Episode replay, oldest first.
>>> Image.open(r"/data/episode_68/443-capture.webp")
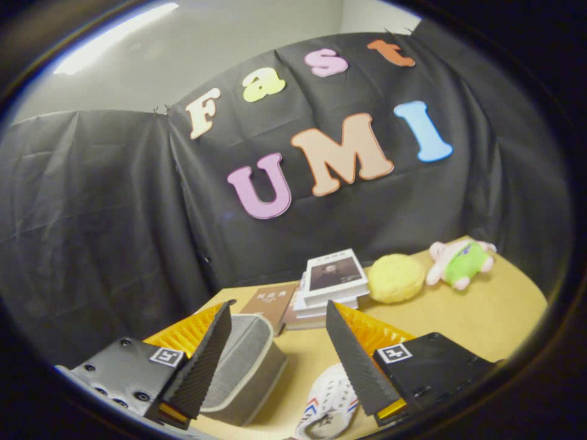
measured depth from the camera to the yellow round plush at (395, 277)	449 mm
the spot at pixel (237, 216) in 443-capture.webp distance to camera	1040 mm
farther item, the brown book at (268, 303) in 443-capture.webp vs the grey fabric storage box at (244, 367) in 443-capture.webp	The brown book
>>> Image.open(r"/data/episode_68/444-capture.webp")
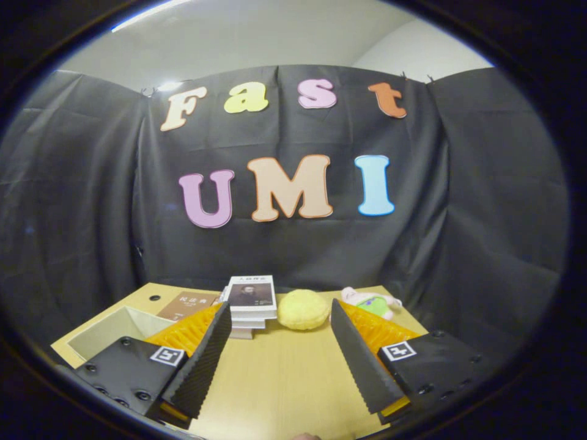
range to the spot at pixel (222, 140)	898 mm
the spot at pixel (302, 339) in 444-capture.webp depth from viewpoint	492 mm
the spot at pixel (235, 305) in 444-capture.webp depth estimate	524 mm
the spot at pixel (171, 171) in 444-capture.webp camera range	932 mm
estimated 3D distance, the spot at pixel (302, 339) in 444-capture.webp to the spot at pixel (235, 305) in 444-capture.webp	231 mm
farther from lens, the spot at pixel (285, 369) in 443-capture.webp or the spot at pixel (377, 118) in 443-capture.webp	The spot at pixel (377, 118) in 443-capture.webp
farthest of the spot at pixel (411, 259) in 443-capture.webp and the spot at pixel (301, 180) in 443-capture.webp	The spot at pixel (301, 180) in 443-capture.webp
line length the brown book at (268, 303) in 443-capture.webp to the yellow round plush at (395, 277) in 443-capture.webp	400 mm
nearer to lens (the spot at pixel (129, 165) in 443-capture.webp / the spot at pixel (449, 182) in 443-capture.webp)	The spot at pixel (449, 182) in 443-capture.webp
